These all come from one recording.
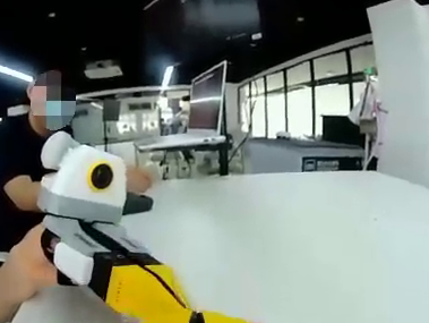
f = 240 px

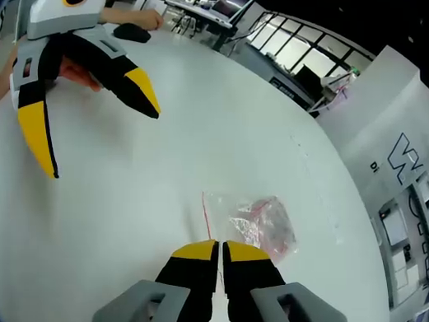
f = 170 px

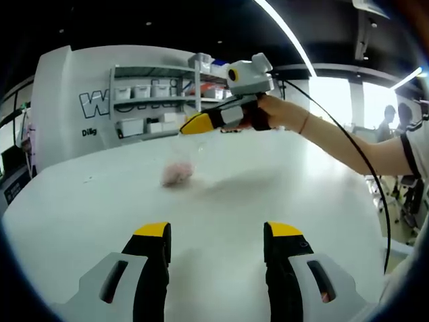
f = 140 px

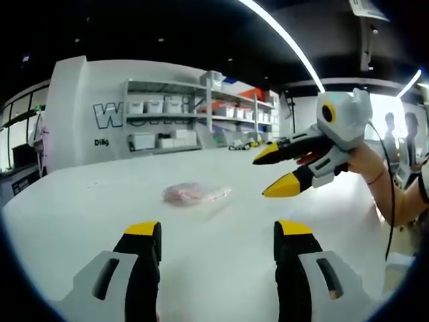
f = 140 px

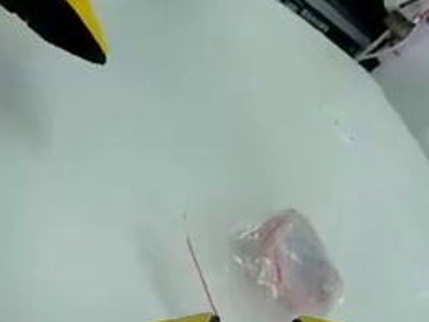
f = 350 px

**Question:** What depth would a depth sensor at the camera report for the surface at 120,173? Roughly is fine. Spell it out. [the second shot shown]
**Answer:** Fifteen centimetres

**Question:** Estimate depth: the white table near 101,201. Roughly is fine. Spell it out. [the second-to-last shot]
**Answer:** Twenty-five centimetres

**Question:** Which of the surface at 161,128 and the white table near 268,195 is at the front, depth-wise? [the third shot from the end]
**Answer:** The white table near 268,195

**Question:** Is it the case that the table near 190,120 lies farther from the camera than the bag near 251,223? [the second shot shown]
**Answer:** Yes

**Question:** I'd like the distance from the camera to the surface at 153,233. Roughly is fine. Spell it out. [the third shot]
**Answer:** Nine centimetres

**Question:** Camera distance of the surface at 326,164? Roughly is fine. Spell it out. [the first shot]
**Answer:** Two hundred thirty-seven centimetres

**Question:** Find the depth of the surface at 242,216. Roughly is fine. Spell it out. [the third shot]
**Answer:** Twenty centimetres

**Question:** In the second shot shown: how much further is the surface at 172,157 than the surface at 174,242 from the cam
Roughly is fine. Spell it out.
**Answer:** Six centimetres

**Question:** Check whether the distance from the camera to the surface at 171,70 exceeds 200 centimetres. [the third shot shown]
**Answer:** Yes

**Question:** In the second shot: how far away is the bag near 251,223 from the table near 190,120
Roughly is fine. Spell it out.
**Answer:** Seventeen centimetres

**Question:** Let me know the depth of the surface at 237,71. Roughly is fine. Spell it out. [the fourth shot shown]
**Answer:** Three hundred fifty-eight centimetres

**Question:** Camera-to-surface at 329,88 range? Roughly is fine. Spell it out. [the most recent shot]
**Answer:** Sixty-one centimetres

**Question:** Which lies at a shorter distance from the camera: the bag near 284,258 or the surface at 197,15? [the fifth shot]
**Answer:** The bag near 284,258

